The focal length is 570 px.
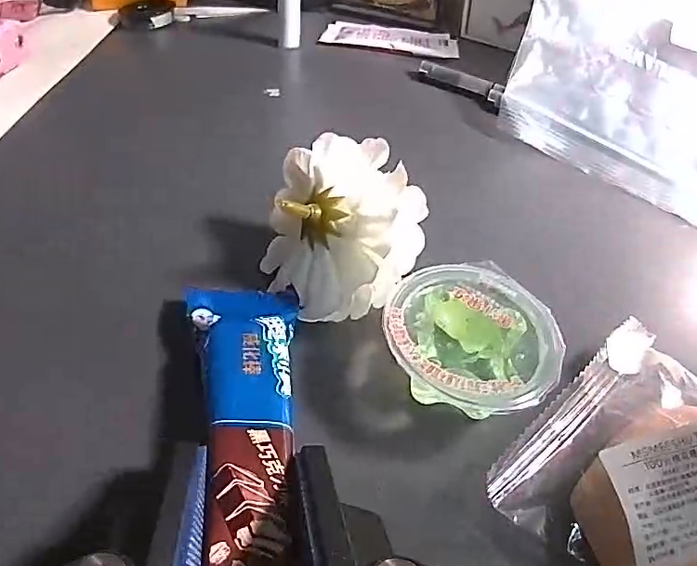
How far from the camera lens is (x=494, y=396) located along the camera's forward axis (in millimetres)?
130

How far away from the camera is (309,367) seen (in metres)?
0.155

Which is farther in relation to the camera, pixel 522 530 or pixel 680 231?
pixel 680 231

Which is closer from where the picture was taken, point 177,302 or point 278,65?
point 177,302

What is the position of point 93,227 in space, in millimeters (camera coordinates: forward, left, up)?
(188, 90, 21)

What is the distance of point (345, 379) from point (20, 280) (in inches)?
4.36

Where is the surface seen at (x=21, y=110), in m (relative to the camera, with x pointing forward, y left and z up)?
(0.250, 0.163, 0.093)

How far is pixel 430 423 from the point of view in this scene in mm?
146

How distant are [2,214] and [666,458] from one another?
0.234m

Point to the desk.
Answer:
[19,288]

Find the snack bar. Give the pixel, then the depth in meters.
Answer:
[246, 416], 0.123 meters

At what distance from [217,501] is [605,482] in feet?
0.292

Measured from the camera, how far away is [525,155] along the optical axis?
0.253 meters

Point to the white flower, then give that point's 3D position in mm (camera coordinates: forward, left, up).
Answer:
[349, 232], at (151, 0, 13)

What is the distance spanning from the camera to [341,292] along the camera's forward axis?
0.151 meters

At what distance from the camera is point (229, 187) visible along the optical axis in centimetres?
21.1

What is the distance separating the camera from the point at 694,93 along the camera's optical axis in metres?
0.243

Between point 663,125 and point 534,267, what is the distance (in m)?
0.127

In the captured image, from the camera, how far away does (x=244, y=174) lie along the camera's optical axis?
0.218m

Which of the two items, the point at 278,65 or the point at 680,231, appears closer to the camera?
the point at 680,231
